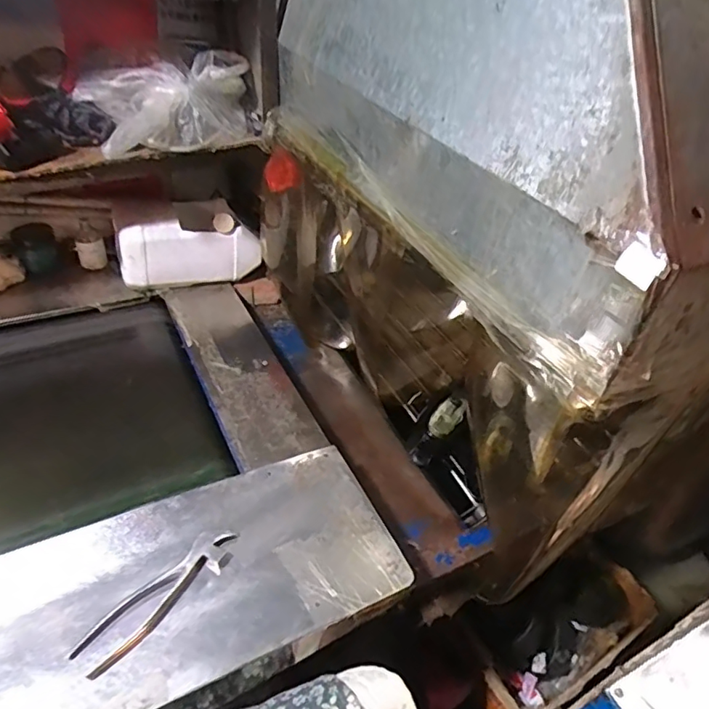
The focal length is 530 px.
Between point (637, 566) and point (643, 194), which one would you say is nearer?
point (643, 194)

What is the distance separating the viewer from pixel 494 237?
1.744 feet

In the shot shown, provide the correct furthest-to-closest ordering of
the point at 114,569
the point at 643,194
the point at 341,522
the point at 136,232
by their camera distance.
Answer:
1. the point at 136,232
2. the point at 341,522
3. the point at 114,569
4. the point at 643,194

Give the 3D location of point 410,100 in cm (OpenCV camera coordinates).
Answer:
(6.3, -28.5, 59.7)

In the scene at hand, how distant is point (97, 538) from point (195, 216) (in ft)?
2.039

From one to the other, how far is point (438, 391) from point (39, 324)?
0.705m

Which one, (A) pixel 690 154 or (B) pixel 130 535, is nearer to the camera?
(A) pixel 690 154

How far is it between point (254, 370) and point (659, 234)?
2.093ft

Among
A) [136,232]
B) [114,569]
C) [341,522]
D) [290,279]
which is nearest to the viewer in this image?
[114,569]

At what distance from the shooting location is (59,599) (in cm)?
54.1

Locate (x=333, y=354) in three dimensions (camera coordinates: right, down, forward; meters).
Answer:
(-0.040, 0.001, 1.030)

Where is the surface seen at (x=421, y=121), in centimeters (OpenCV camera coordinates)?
(7.3, -25.3, 57.9)

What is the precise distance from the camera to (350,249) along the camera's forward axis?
912mm

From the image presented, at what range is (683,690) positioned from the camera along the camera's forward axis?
64.0cm

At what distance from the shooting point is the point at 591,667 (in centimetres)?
96.5

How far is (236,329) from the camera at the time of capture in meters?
1.107

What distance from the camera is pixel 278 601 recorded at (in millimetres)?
590

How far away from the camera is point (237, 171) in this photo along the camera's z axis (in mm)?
1073

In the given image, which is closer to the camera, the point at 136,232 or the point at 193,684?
the point at 193,684

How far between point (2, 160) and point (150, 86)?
0.252 meters

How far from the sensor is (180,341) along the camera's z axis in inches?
37.33

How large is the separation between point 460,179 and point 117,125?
1.964 ft

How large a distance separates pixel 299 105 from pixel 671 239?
0.633 metres
